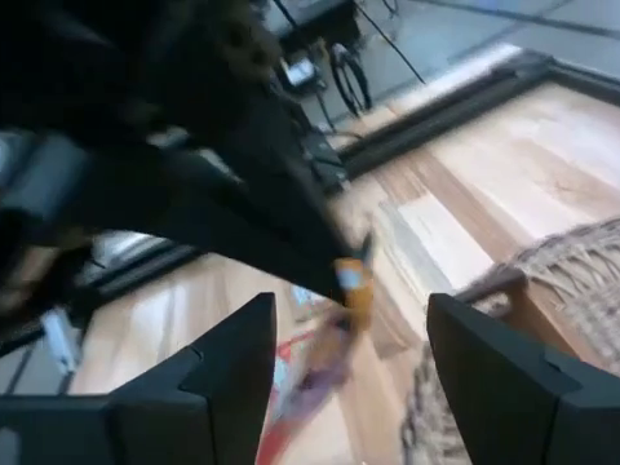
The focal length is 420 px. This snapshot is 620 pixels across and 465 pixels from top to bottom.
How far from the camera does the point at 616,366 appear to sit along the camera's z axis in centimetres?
26.9

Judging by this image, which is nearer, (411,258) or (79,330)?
(411,258)

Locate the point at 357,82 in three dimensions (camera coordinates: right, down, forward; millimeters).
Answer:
(154, -491, 1371)

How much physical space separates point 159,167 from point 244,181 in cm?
2.0

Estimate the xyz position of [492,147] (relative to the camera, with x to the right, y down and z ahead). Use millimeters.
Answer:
(221, -102, 505)

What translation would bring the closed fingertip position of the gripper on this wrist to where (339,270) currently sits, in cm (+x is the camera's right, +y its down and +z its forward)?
(-0.3, -0.9, 0.2)

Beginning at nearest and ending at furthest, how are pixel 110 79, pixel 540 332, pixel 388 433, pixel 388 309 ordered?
pixel 110 79
pixel 540 332
pixel 388 433
pixel 388 309

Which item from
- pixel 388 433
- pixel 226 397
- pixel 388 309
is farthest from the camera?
pixel 388 309

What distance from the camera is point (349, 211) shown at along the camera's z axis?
534mm

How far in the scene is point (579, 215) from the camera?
1.232ft

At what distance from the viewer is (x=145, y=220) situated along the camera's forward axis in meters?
0.10

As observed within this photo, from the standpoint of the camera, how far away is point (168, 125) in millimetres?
100

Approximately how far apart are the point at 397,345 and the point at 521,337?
0.960 ft

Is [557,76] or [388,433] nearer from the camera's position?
[388,433]

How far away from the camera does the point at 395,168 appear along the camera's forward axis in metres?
0.56

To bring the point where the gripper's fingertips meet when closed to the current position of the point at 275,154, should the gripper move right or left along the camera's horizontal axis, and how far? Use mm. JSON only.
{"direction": "left", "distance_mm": 19}

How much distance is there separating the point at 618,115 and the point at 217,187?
0.51 m

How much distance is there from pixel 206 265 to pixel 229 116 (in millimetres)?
507

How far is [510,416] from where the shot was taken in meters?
0.07

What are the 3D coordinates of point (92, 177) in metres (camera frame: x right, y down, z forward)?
(-0.049, -0.012, 0.094)

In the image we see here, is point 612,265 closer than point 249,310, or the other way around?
point 249,310

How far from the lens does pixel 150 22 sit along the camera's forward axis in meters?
0.09

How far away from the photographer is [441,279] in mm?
390

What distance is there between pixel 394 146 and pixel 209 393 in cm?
55.1

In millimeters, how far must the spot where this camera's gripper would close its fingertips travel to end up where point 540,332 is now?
217

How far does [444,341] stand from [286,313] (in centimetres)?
35.8

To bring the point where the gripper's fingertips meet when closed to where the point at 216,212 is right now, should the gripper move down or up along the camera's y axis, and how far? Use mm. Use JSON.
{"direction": "up", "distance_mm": 24}
